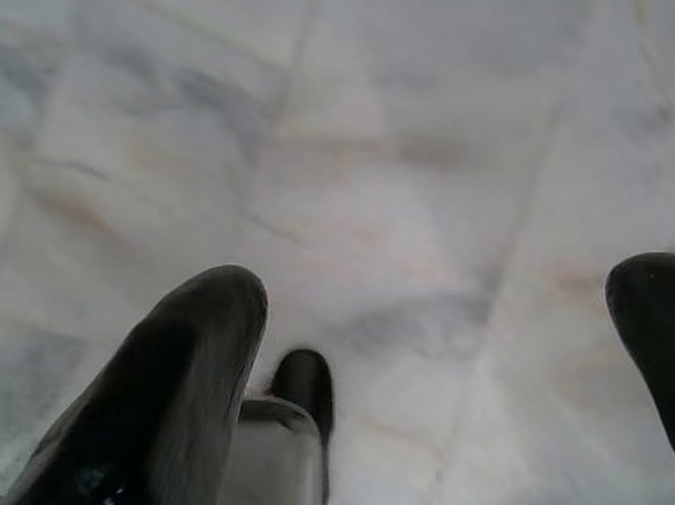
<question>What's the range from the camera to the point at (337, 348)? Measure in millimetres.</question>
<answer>629 millimetres.</answer>
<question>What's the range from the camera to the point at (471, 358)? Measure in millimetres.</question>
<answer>620 millimetres.</answer>
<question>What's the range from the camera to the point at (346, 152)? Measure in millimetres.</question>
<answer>648 millimetres.</answer>
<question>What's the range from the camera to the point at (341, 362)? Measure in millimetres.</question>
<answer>627 millimetres.</answer>
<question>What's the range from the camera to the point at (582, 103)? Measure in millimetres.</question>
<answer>642 millimetres.</answer>
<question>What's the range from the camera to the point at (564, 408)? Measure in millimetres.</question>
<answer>607 millimetres.</answer>
